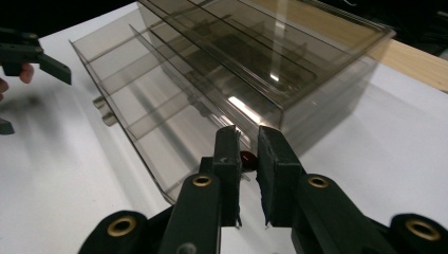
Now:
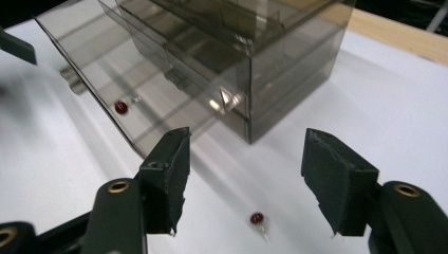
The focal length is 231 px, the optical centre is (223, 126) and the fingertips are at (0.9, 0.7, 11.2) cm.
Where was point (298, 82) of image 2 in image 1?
[323, 121]
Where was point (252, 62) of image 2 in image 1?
[283, 115]
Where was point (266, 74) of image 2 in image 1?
[294, 122]
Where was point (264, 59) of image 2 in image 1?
[294, 111]
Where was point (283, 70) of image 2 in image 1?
[310, 115]
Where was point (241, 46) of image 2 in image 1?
[273, 98]
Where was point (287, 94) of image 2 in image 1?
[311, 133]
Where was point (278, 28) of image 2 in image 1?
[311, 85]
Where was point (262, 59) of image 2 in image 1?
[292, 112]
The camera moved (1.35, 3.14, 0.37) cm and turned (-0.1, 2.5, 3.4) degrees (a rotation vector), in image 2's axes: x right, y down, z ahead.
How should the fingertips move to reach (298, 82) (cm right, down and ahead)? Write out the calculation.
Match in image 1: (323, 121)
Lens distortion: small
With the camera's turn undone = (323, 121) rotated by (0.1, -2.5, -3.4) degrees = (311, 115)
Disparity in y = 115 − 82 = 33 px
Pixels from centre = 115 − 126 = -11 px
Depth = (focal length × move down − pixels from centre × move ahead) / disparity = (231 × 3.14 − (-11) × 0.37) / 33 = (725.34 − (-4.07)) / 33 = 729.41 / 33 = 22.1 cm
Right of the camera = (x − centre x) × depth / focal length = (298 − 223) × 22.1 / 231 = 7.2 cm
Down from the camera = (y − centre y) × depth / focal length = (82 − 126) × 22.1 / 231 = -4.2 cm
From the fingertips = (right, down, depth) − fingertips = (7.2, -4.2, 22.1) − (0.9, 0.7, 11.2) = (6.3, -4.9, 10.9) cm
Between the fingers? no
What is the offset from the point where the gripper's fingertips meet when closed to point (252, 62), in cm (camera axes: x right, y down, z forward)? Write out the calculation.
Match in image 1: (283, 115)
Lens distortion: small
With the camera's turn undone = (283, 115) rotated by (0.1, -2.5, -3.4) degrees = (272, 112)
Disparity in y = 112 − 62 = 50 px
Pixels from centre = 112 − 126 = -14 px
Depth = (focal length × move down − pixels from centre × move ahead) / disparity = (231 × 3.14 − (-14) × 0.37) / 50 = (725.34 − (-5.18)) / 50 = 730.52 / 50 = 14.6 cm
Right of the camera = (x − centre x) × depth / focal length = (252 − 223) × 14.6 / 231 = 1.8 cm
Down from the camera = (y − centre y) × depth / focal length = (62 − 126) × 14.6 / 231 = -4.0 cm
From the fingertips = (right, down, depth) − fingertips = (1.8, -4.0, 14.6) − (0.9, 0.7, 11.2) = (0.9, -4.7, 3.4) cm
Between the fingers? no
